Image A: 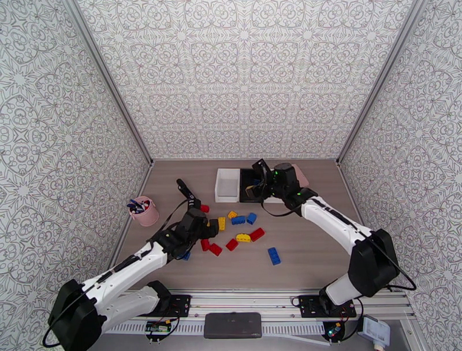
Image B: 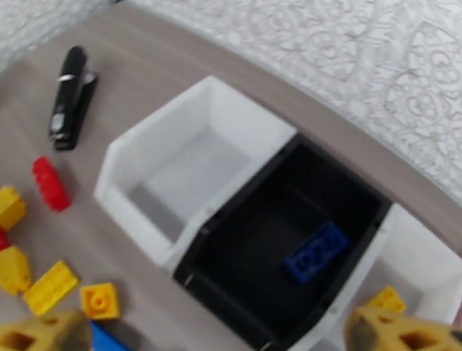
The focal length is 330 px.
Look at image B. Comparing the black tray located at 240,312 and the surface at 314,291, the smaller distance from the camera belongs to the black tray located at 240,312.
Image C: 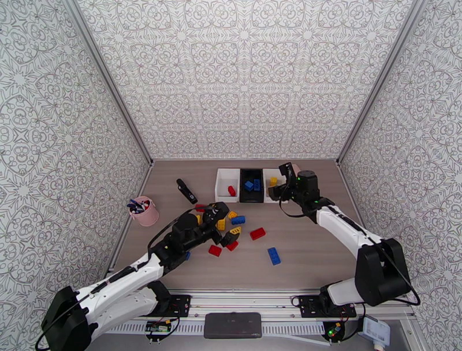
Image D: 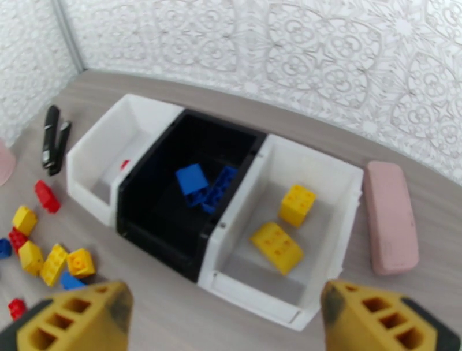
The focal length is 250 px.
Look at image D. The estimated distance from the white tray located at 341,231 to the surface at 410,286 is 17.1 centimeters.
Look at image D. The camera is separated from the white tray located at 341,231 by 21.1 centimeters.
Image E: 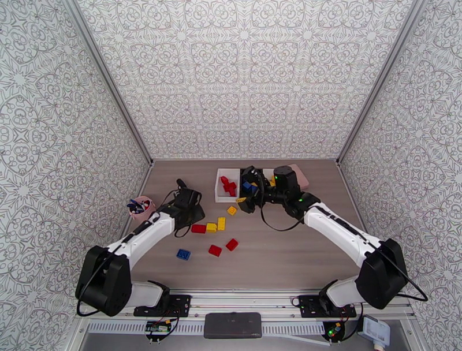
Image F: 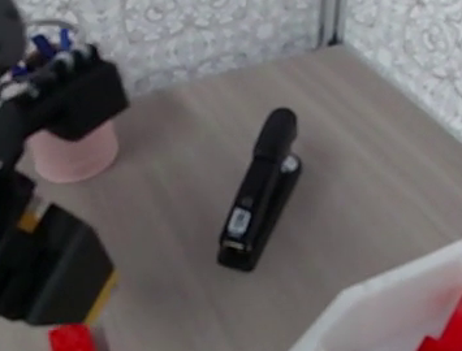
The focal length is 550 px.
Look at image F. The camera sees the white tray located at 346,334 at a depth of 35.1 centimeters.
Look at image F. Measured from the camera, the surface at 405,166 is 55.1 centimeters away.
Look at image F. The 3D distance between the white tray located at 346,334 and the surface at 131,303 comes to 17.4 centimeters.
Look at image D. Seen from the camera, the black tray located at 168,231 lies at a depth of 29.8 centimeters.
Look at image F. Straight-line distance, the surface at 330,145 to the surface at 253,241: 18.3 centimeters.
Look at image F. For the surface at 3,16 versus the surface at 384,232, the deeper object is the surface at 384,232.
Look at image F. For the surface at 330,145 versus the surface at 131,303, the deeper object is the surface at 330,145.
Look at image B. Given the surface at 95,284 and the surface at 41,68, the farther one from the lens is the surface at 41,68.
